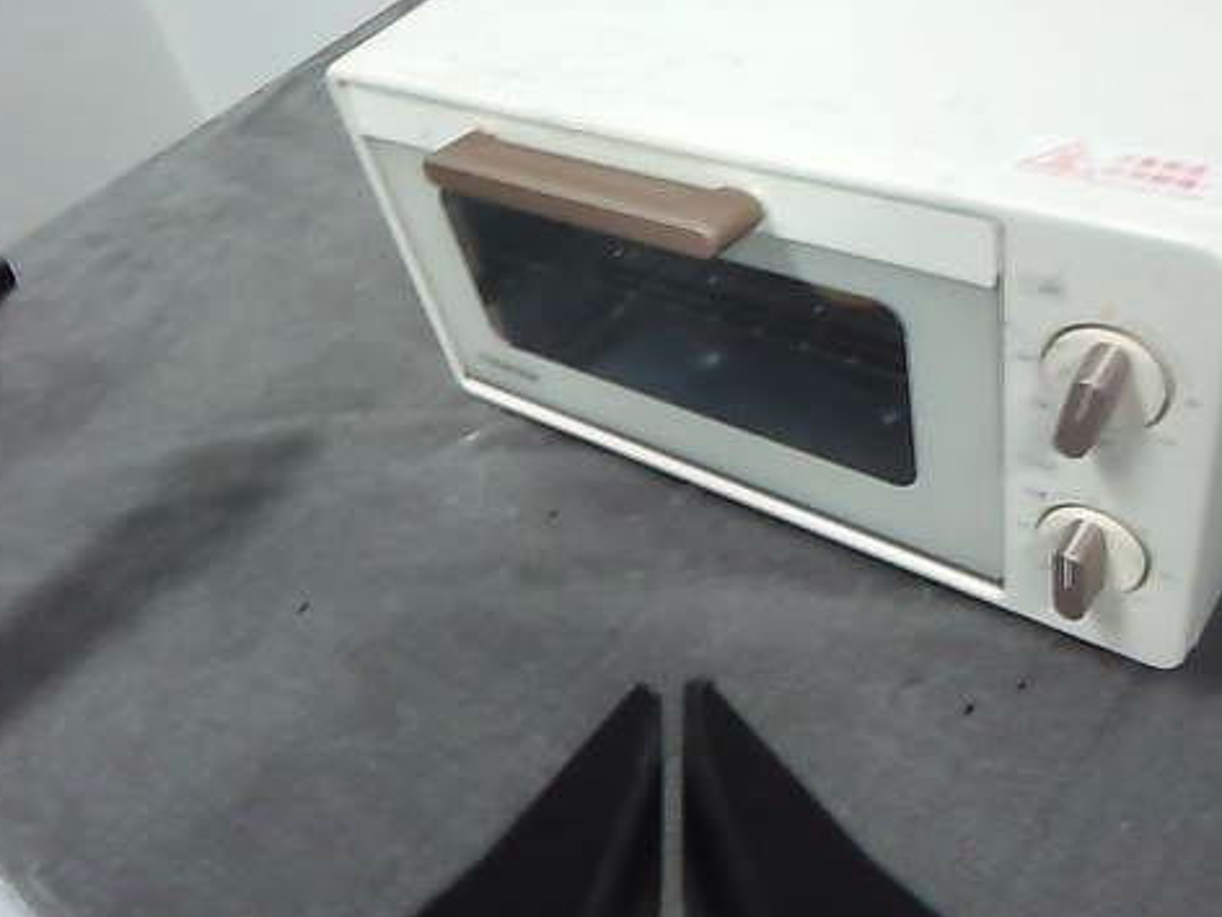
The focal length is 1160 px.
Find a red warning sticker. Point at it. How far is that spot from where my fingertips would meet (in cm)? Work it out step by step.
Where the fingertips would meet: pixel (675, 722), depth ≈ 12.3 cm
Red warning sticker: pixel (1067, 159), depth ≈ 32.9 cm
Ahead = object depth − fingertip depth = 32.9 − 12.3 = 20.6 cm
Right of the fingertips ≈ 11.2 cm
Down from the fingertips ≈ -10.9 cm
Total distance = √(ahead² + right² + down²) = √(20.6² + 11.2² + (-10.9)²) = 25.9 cm
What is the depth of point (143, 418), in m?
0.677
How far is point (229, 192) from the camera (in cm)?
86.1
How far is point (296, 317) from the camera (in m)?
0.724
